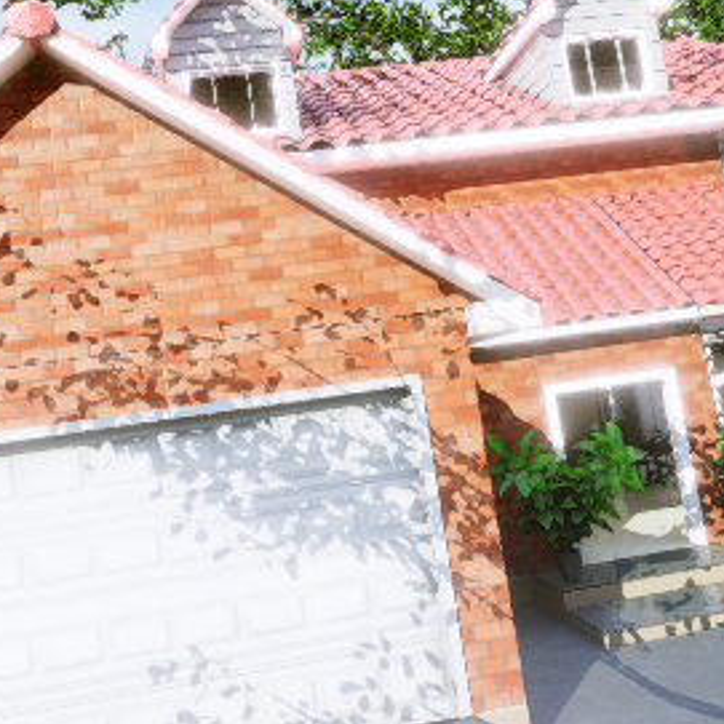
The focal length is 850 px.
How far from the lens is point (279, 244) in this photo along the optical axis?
6.58 meters

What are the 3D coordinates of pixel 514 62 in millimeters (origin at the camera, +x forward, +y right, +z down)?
(14782, 2652, -5306)

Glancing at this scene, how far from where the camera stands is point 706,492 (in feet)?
36.6

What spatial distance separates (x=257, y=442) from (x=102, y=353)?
4.42 ft

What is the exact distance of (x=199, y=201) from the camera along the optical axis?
6498 mm

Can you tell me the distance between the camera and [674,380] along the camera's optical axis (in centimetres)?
1115

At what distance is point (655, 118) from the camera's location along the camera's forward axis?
13.0 meters

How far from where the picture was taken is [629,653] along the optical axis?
28.1 feet

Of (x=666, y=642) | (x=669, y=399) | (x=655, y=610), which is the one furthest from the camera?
(x=669, y=399)

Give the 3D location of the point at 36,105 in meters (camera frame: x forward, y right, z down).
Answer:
(6.34, -2.52, -1.99)

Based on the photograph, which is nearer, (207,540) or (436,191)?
(207,540)

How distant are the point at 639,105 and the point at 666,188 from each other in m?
1.42

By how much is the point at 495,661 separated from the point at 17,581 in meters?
3.59

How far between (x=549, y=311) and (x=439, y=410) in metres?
4.55

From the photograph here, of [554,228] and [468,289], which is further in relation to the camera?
[554,228]

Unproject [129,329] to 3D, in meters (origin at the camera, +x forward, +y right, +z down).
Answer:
(6.37, -1.76, -0.27)

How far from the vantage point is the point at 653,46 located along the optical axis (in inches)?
540

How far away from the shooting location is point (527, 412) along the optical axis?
10.9 metres

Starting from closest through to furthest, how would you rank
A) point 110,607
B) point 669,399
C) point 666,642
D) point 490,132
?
1. point 110,607
2. point 666,642
3. point 669,399
4. point 490,132

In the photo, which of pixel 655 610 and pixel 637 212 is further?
pixel 637 212

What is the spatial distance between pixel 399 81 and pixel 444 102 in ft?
8.80

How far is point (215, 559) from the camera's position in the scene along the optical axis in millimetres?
6489

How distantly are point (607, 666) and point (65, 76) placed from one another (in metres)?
7.05
